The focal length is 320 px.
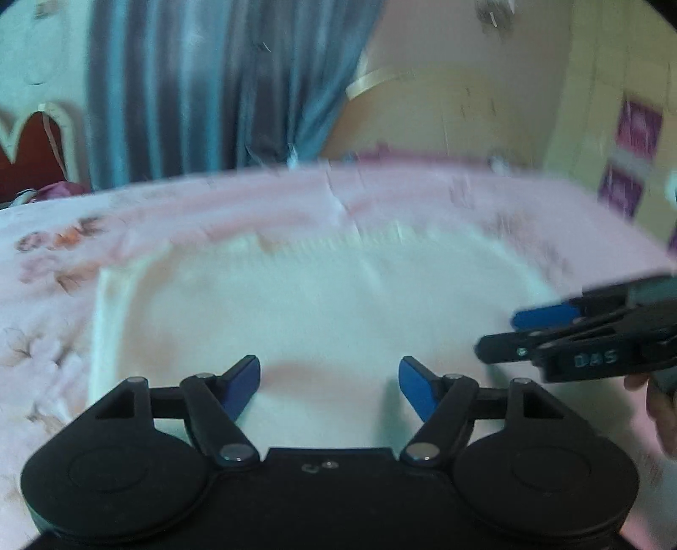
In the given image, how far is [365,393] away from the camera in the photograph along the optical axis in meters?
0.17

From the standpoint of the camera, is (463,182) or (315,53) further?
(315,53)

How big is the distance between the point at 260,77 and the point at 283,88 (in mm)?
133

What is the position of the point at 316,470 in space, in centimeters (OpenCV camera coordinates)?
(-0.3, 3.7, 5.6)

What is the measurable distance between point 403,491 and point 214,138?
1511 millimetres

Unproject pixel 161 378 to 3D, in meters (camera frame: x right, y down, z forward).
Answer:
(-0.093, 0.050, 0.150)

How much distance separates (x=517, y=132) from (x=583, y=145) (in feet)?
2.30

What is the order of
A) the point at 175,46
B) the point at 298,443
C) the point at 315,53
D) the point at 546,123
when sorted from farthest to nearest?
the point at 546,123, the point at 315,53, the point at 175,46, the point at 298,443

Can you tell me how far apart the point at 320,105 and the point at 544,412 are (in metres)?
1.57

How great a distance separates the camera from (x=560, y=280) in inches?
12.66

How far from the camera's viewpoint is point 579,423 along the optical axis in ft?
0.19

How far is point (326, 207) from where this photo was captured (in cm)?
37.3

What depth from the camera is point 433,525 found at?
0.131 ft

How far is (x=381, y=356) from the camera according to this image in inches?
7.77

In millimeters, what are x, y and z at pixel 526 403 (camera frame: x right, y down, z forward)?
(63, 37, 82)

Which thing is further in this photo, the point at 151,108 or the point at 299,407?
the point at 151,108

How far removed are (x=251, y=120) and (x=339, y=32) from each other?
2.067 feet

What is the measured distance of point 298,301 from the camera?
234 millimetres

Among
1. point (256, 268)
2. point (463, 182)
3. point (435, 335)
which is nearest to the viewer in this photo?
point (435, 335)

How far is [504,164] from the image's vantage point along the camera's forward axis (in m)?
1.88

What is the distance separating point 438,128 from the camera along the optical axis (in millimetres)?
1666

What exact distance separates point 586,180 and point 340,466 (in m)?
2.97

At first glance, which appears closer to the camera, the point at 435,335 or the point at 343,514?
the point at 343,514
